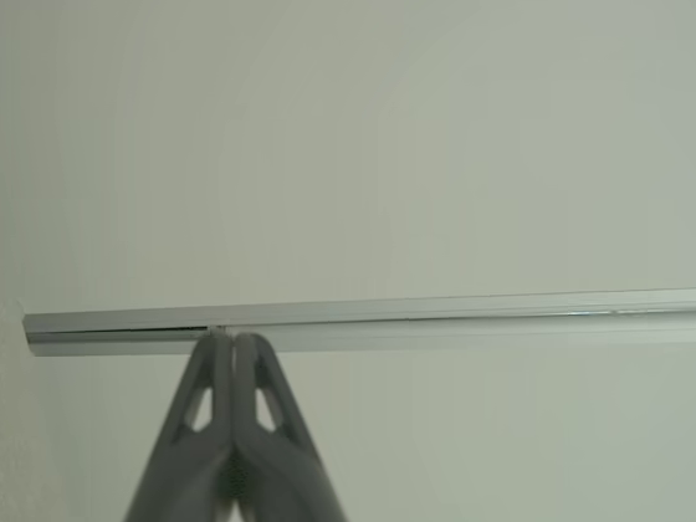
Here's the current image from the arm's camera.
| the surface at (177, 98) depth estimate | 63.4 cm. |
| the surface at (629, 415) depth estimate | 88.0 cm. |
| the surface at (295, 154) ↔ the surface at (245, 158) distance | 5.4 cm. |
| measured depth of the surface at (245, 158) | 66.8 cm. |
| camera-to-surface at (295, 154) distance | 67.4 cm. |
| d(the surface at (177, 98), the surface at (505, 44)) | 34.0 cm. |
